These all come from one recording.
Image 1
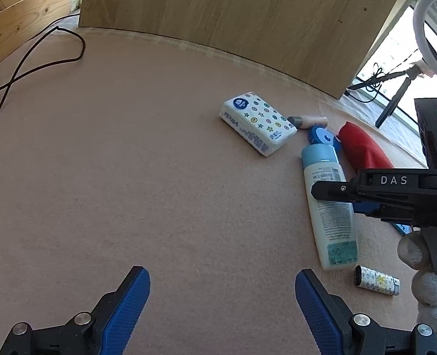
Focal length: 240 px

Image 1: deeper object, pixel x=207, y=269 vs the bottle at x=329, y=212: the bottle at x=329, y=212
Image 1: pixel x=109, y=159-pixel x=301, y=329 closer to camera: pixel x=301, y=329
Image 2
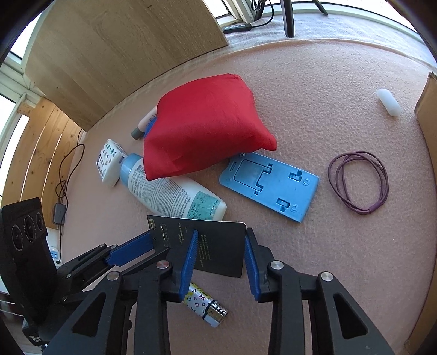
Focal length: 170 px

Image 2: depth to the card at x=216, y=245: 11.5 cm
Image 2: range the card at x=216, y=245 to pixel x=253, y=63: 22.2 cm
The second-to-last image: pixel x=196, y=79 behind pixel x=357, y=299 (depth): 12.0 cm
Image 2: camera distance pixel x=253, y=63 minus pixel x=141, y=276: 11.1 cm
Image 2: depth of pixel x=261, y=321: 9.9 cm
